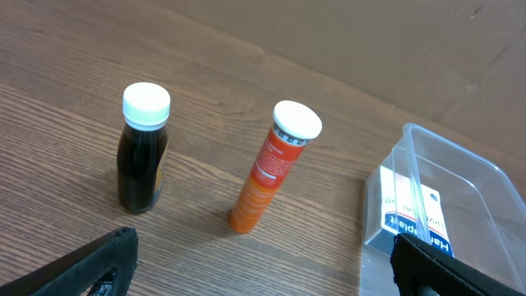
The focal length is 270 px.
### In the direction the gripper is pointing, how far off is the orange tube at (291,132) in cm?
7.8

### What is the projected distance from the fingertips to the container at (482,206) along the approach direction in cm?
17.6

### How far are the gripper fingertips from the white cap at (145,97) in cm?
12.9

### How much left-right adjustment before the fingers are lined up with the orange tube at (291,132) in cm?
right 1.7

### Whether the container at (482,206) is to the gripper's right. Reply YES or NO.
YES

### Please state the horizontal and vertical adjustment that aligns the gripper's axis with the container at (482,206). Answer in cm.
right 25.5, then down 12.4

